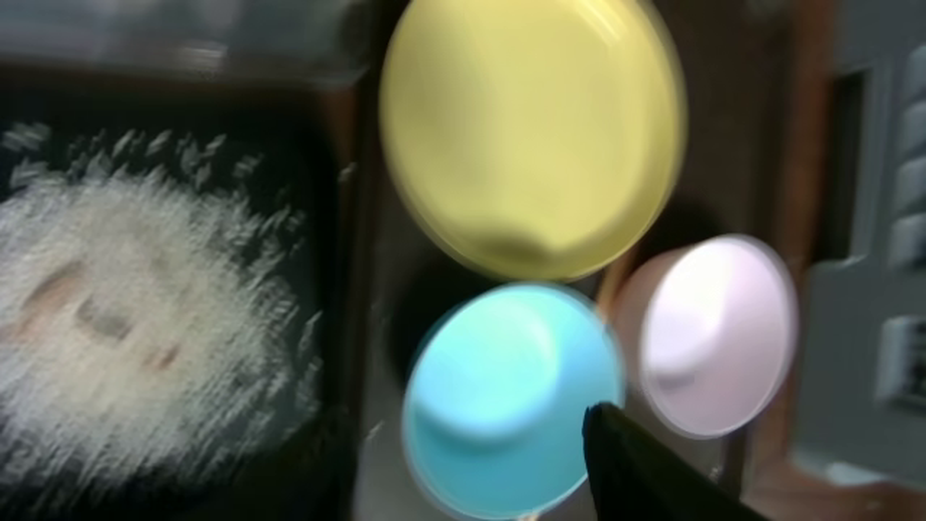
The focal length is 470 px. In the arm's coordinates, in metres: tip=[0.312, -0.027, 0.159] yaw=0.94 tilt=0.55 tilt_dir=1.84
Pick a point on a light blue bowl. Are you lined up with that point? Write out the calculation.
Light blue bowl: pixel (518, 363)
Going straight down, the gripper lands at: (353, 313)
Error right in the picture ≈ 0.099 m
Error up in the picture ≈ -0.035 m
Picture right, in the arm's axes = (cos(yaw), sin(yaw)) = (cos(0.94), sin(0.94)) = (0.590, 0.808)
Picture up, in the arm's axes = (-sin(yaw), cos(yaw)) = (-0.808, 0.590)
Move = error right × picture right + error up × picture up = 0.099 × (0.590, 0.808) + (-0.035) × (-0.808, 0.590) = (0.087, 0.059) m
Target = tip + move = (0.312, -0.027) + (0.087, 0.059) = (0.399, 0.032) m
Length of the move = √(0.087² + 0.059²) = 0.105 m
Lined up (within 0.02 m)? 0.105 ≥ 0.02, so no
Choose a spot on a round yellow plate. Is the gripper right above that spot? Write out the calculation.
Round yellow plate: pixel (531, 106)
Going straight down, the gripper lands at: (353, 313)
Error right in the picture ≈ 0.102 m
Error up in the picture ≈ 0.119 m
Picture right, in the arm's axes = (cos(yaw), sin(yaw)) = (cos(0.94), sin(0.94)) = (0.590, 0.808)
Picture up, in the arm's axes = (-sin(yaw), cos(yaw)) = (-0.808, 0.590)
Move = error right × picture right + error up × picture up = 0.102 × (0.590, 0.808) + 0.119 × (-0.808, 0.590) = (-0.036, 0.153) m
Target = tip + move = (0.312, -0.027) + (-0.036, 0.153) = (0.276, 0.126) m
Length of the move = √((-0.036)² + 0.153²) = 0.157 m
Lined up (within 0.02 m)? 0.157 ≥ 0.02, so no
